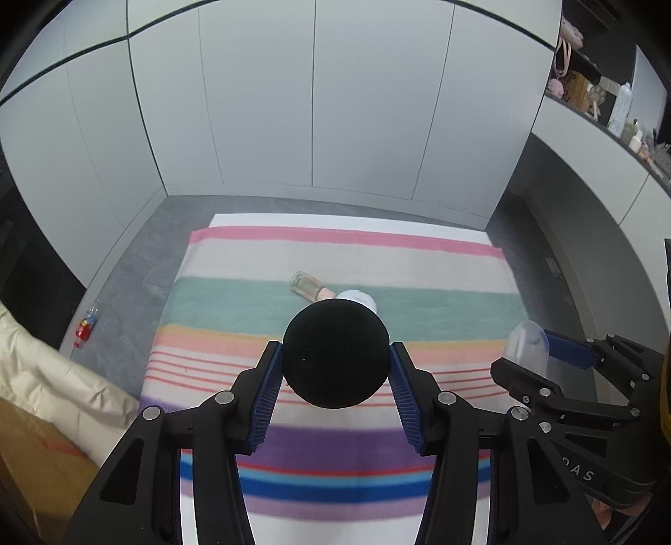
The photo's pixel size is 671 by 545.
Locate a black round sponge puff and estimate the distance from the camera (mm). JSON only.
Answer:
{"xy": [336, 354], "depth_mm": 109}

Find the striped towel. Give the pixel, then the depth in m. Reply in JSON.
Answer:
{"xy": [260, 302], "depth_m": 0.338}

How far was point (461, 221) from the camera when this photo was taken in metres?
1.179

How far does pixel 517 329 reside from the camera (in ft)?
0.509

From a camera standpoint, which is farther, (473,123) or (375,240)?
(473,123)

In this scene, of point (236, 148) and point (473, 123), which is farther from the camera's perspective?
point (236, 148)

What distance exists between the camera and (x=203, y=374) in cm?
27.2

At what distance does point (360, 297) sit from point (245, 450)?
28.0 cm

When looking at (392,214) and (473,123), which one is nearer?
(473,123)

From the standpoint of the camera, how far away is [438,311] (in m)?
0.344

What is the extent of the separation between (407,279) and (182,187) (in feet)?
4.530

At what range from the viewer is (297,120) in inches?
34.88

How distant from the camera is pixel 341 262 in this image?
1.270 feet

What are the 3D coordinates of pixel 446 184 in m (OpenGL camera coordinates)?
(0.506, 0.447, -1.027)

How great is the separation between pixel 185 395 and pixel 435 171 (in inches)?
45.19

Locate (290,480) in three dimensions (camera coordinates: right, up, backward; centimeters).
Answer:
(-4.6, -20.7, -21.0)

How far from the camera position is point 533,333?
0.485 feet

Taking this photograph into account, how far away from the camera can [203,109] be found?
83.8 cm

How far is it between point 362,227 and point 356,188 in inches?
30.52
